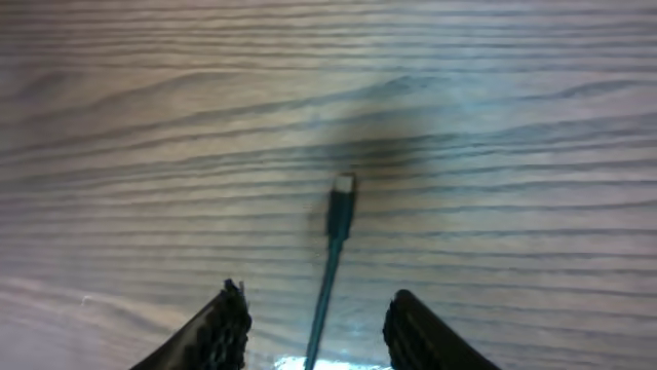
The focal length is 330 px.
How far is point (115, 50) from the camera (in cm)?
16.7
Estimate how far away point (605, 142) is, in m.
0.13
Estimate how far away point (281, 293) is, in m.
0.16
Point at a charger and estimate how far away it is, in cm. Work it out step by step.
Location: (326, 283)
Edges: (321, 340), (346, 172)
Span in pixels = sqrt((346 - 321)**2 + (340 - 172)**2) = 170 px
Real span ~ 8.1 cm
Depth = focal length * real span / span in pixels = 330 * 8.1 / 170 = 15.7 cm
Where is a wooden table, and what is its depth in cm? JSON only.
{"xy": [123, 123], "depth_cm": 16.9}
